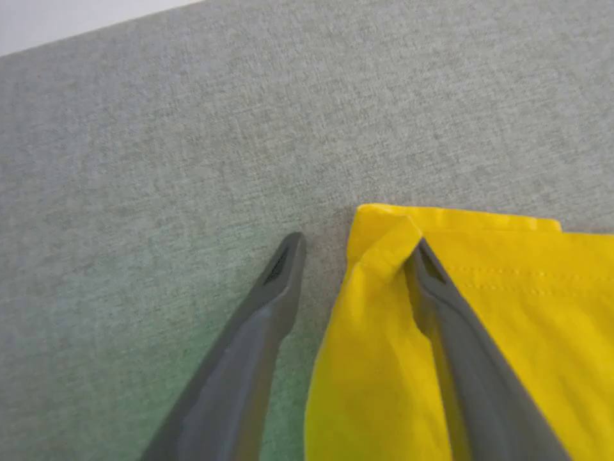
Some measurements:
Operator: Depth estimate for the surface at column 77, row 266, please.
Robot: about 4.2in
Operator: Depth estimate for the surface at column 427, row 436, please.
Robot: about 3.7in
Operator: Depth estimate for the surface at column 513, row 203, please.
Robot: about 4.0in
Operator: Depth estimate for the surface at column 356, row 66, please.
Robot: about 4.2in
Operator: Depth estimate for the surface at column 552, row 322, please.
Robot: about 3.9in
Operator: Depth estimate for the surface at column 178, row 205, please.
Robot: about 4.1in
